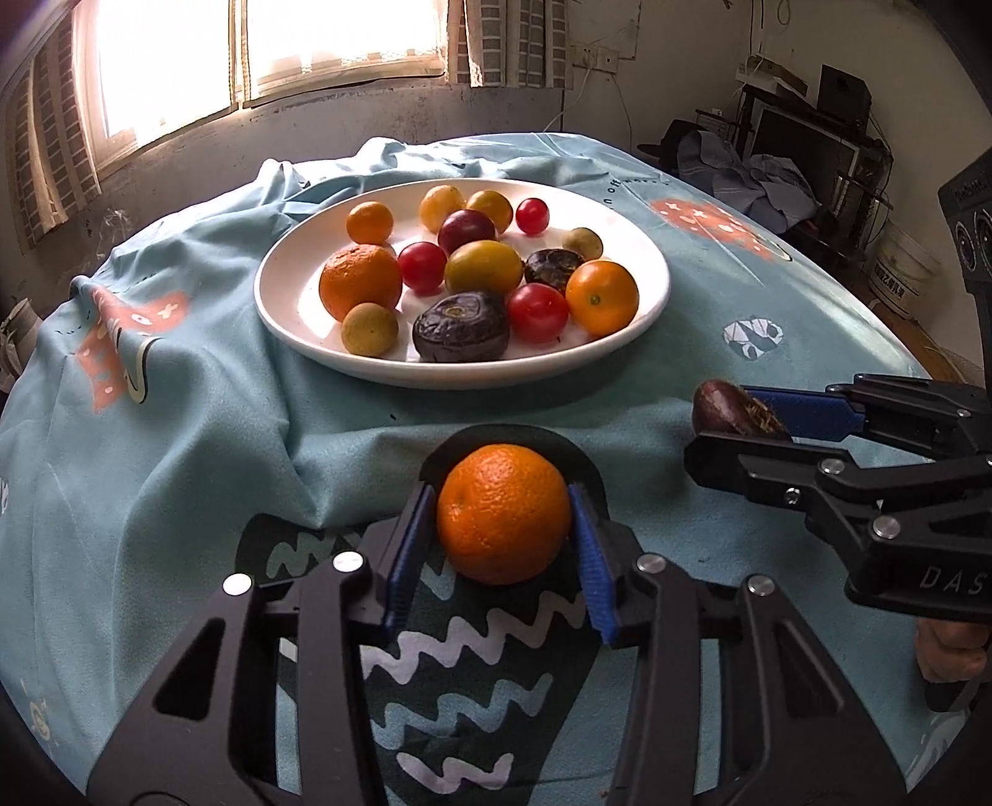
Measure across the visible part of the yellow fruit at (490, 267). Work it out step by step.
Physical span ≈ 4.0 cm
Edge pixels: (446, 266), (523, 269)
Apparent span = √((523 - 446)² + (269 - 266)²) = 77 px
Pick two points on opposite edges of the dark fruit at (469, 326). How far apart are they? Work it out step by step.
Physical span ≈ 4.3 cm
Edge pixels: (412, 329), (509, 324)
Apparent span = √((509 - 412)² + (329 - 324)²) = 97 px
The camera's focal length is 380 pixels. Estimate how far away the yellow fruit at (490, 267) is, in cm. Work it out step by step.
Distance = focal length × physical span / apparent span = 380 × 4.0 / 77 = 19.7 cm
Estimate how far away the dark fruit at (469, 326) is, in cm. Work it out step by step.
Distance = focal length × physical span / apparent span = 380 × 4.3 / 97 = 16.8 cm
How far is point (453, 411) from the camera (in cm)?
15.9
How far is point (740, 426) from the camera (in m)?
0.10
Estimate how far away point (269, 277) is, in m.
0.19
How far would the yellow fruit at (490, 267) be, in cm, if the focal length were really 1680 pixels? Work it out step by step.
Distance = focal length × physical span / apparent span = 1680 × 4.0 / 77 = 87.3 cm
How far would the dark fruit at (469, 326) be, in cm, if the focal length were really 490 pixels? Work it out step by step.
Distance = focal length × physical span / apparent span = 490 × 4.3 / 97 = 21.7 cm
